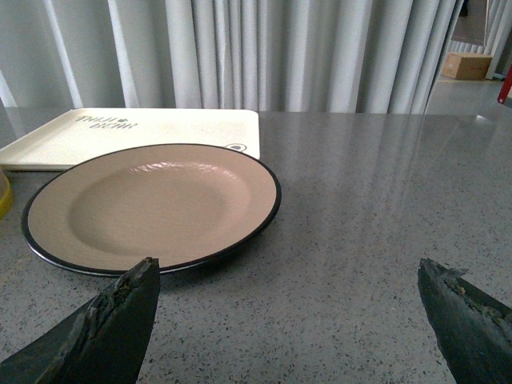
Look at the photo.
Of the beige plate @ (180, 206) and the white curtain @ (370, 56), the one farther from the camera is the white curtain.
